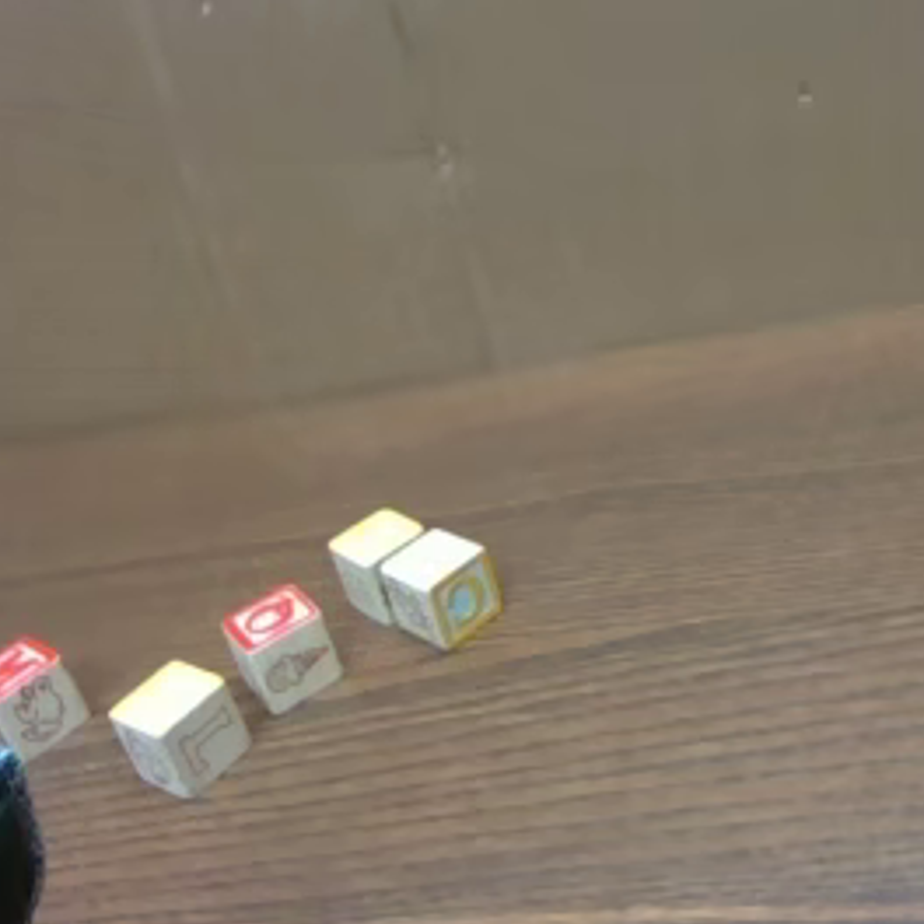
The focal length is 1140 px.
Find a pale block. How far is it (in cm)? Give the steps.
Position in the image: (180, 722)
Edges: (146, 684), (219, 774)
Apparent size = sqrt((219 - 146)**2 + (774 - 684)**2) = 116 px
Actual size ~ 4.0 cm
Depth = focal length * actual size / apparent size = 1140 * 4.0 / 116 = 39.3 cm
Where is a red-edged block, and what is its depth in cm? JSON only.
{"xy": [22, 684], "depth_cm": 41.7}
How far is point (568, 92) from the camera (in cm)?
58.6
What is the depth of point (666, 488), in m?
0.498
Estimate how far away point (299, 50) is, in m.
0.592
